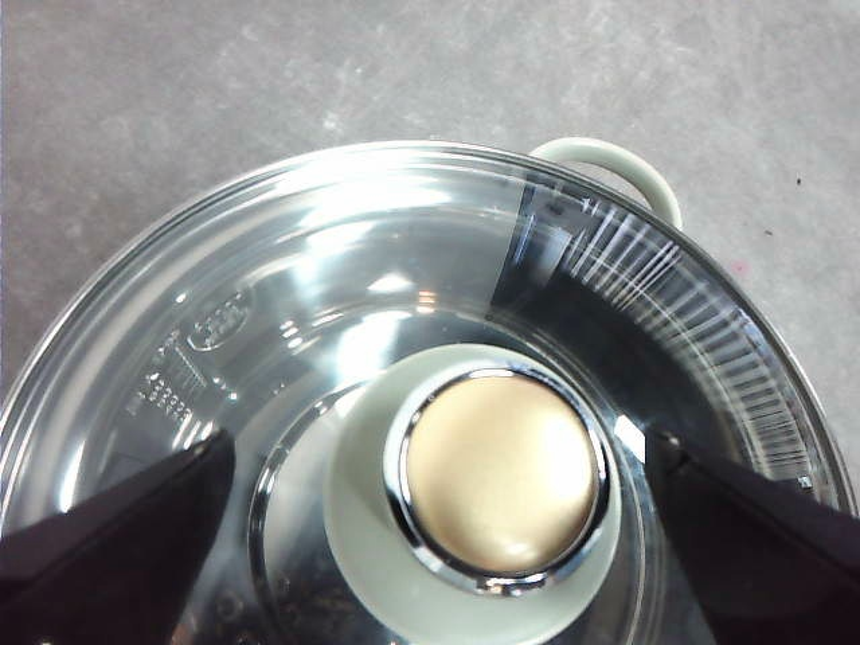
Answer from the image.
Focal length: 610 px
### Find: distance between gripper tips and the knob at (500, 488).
1.7 centimeters

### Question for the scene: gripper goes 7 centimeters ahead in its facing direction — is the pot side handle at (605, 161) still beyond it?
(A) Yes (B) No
A

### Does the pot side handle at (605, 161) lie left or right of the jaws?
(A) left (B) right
B

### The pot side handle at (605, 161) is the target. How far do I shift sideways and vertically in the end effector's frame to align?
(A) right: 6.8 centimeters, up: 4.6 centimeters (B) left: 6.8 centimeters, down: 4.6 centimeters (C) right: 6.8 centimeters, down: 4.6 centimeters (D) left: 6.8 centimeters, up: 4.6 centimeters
A

